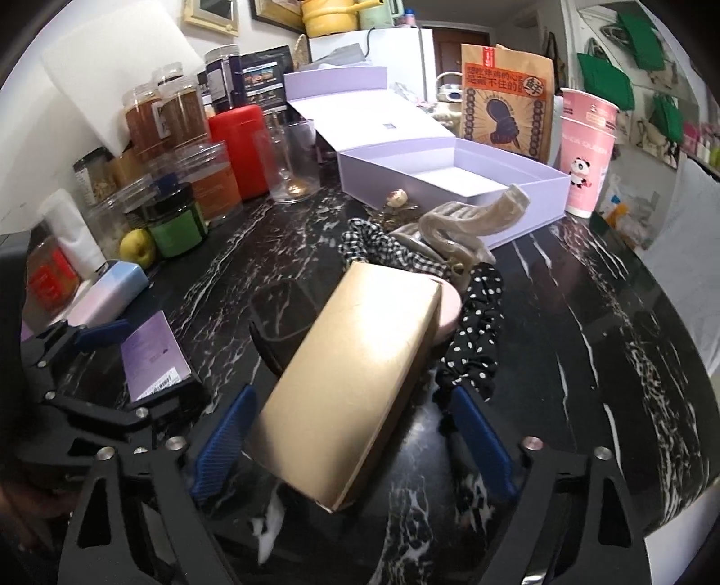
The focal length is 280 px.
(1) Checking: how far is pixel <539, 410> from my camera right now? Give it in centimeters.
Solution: Close to 12 centimeters.
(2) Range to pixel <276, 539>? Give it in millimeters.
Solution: 88 millimeters.
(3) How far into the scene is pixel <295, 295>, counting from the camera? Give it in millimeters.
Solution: The depth is 141 millimeters.
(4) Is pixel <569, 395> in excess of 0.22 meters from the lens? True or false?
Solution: False.
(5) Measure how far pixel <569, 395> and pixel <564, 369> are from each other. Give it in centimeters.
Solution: Just about 2 centimeters.
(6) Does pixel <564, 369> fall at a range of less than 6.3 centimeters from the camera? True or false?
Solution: False.
